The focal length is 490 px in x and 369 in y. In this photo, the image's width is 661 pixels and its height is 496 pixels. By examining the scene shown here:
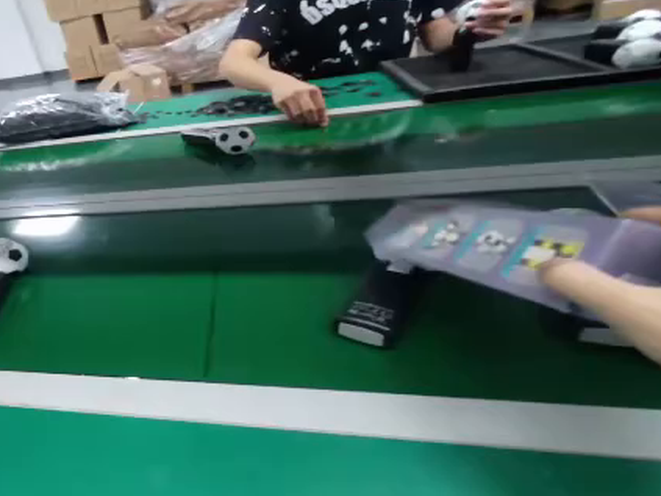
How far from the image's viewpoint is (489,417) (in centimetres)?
37.2

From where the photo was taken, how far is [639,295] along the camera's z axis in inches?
11.12

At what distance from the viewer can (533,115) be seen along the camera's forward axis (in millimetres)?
1291

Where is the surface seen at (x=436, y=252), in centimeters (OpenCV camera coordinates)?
(6.7, 0.3, 41.6)

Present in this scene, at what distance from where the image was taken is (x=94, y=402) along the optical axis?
34.0 centimetres

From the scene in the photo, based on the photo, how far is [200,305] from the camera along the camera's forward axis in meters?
0.47

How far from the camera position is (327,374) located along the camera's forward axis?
42.8 cm

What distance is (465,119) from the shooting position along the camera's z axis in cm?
138.4

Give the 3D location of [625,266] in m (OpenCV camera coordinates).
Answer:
(0.125, 0.010, 0.315)

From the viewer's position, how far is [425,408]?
0.37m

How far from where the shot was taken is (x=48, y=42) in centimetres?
494.4

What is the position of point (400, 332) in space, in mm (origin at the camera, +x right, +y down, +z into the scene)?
(49, 90, 468)
